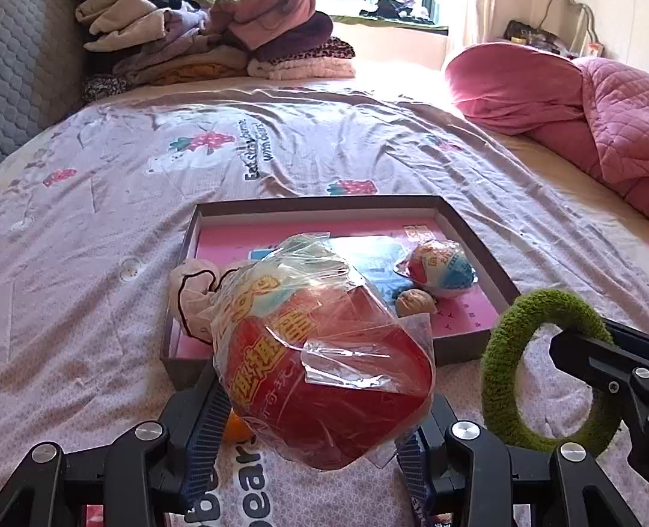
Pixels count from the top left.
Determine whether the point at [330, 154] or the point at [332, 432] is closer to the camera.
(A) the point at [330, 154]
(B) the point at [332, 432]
B

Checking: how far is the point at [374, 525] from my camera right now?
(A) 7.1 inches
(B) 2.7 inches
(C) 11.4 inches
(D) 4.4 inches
A

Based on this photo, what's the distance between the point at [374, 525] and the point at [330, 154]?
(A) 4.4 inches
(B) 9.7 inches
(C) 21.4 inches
C

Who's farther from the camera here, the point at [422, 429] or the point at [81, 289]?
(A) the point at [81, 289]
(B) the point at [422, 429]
A

